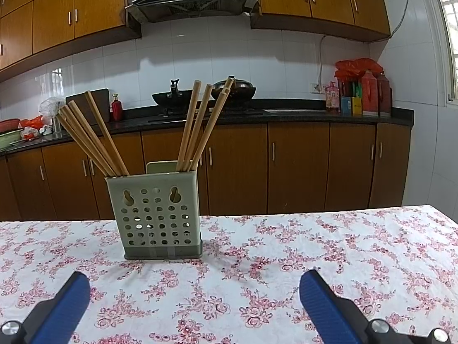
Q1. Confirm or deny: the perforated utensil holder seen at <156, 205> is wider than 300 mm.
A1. nope

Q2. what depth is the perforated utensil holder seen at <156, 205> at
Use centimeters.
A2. 36.3

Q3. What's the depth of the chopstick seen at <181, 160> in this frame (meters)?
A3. 0.330

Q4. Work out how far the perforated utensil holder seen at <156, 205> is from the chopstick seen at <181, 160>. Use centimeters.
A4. 7.7

